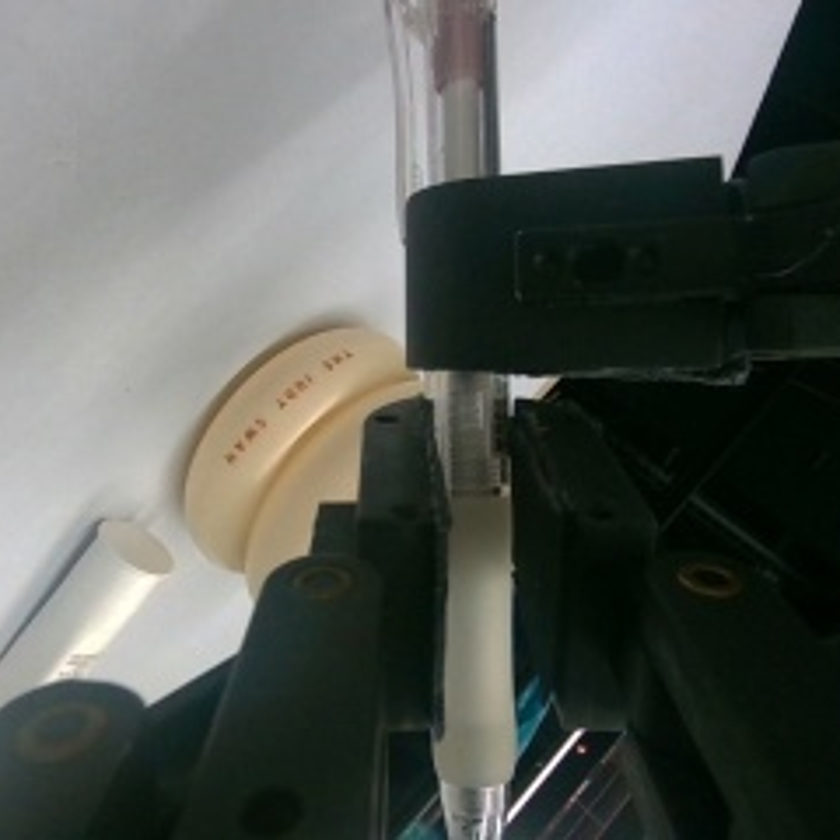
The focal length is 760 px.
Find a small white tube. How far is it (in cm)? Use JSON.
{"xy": [71, 631], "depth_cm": 23.3}
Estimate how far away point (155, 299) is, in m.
0.197
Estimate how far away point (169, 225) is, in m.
0.185
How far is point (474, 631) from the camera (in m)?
0.089
